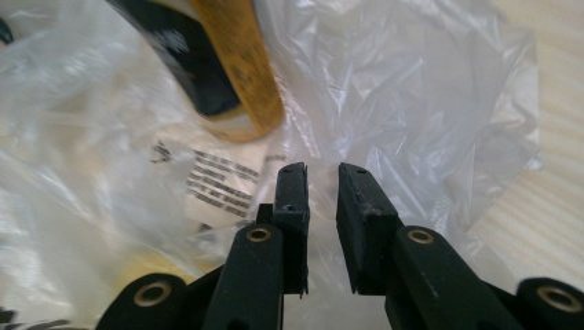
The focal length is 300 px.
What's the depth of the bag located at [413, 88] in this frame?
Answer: Around 17.4 cm.
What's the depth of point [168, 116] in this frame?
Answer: Around 18.9 cm.
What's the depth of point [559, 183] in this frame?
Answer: Around 14.9 cm.
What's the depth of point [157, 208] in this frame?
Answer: Around 17.6 cm.
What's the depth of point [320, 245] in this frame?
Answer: Around 14.1 cm.
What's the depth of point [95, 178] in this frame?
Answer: Around 18.3 cm.
